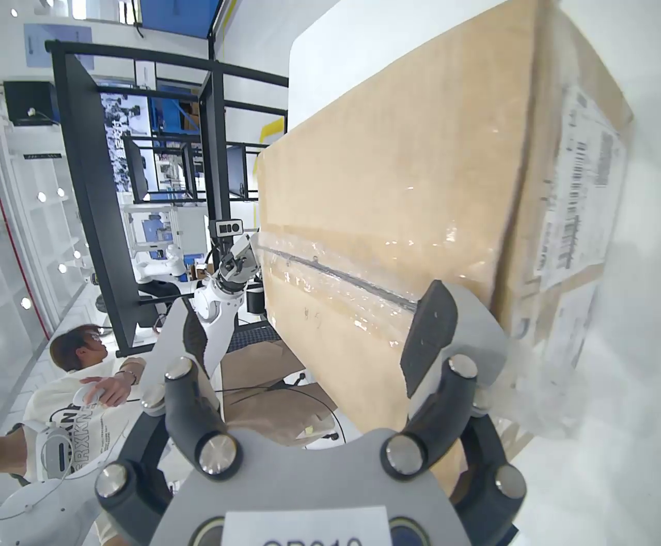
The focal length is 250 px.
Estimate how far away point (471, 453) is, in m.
0.077
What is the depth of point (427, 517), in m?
0.049
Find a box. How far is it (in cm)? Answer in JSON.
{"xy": [476, 162], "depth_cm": 10.4}
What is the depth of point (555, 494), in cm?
21.1
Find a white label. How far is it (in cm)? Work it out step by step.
Location: (347, 526)
Opposite edges: (224, 526), (388, 526)
Span in the image = 388 − 224 = 164 px
Actual span ≈ 3.3 cm
Depth = focal length × actual span ÷ span in the image = 250 × 3.3 ÷ 164 = 5.0 cm
